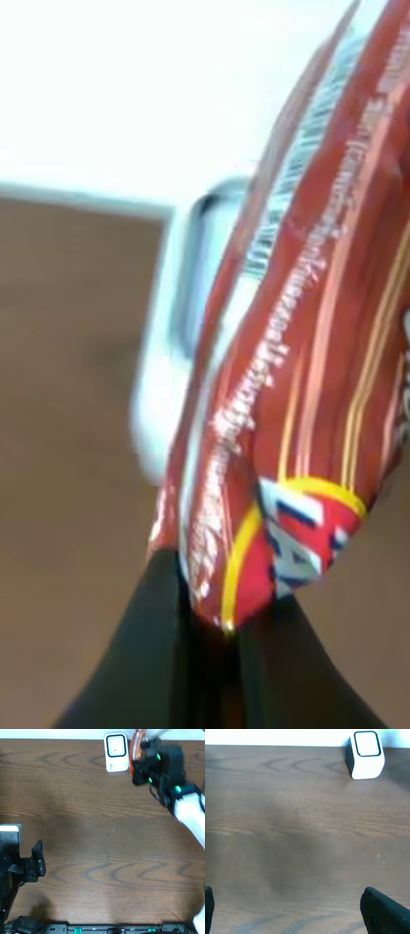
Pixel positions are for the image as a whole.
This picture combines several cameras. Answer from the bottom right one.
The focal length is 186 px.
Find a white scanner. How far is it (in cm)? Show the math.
Location: (366, 754)
Endpoints: (345, 754), (383, 754)
Size in pixels = 383 - 345 = 38 px
True size: about 10.5 cm
Depth = focal length * true size / size in pixels = 186 * 10.5 / 38 = 51.4 cm
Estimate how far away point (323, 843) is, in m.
0.45
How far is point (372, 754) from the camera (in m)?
0.51
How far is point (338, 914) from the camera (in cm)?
37.7
